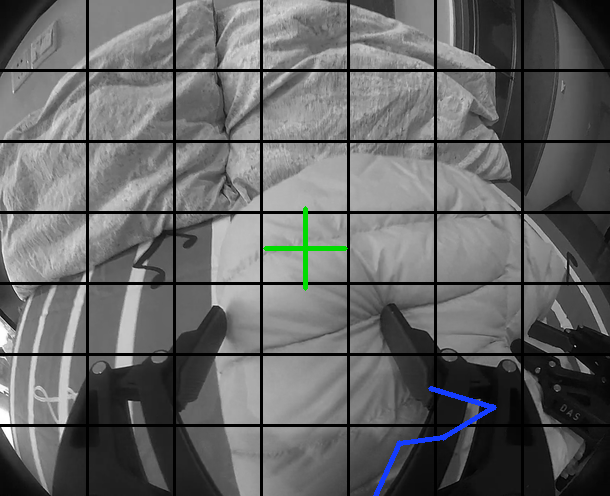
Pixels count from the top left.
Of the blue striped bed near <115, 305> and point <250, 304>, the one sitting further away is the blue striped bed near <115, 305>.
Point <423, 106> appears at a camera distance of 255 millimetres.
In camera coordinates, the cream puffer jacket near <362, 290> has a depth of 107 millimetres.
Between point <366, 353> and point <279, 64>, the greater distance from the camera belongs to point <279, 64>.
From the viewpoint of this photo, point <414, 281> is 107 millimetres away.
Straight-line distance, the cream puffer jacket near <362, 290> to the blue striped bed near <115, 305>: 303 millimetres.
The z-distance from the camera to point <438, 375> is 63 millimetres.
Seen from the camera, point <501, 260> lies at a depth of 107 millimetres.
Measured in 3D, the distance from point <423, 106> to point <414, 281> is 285 millimetres.
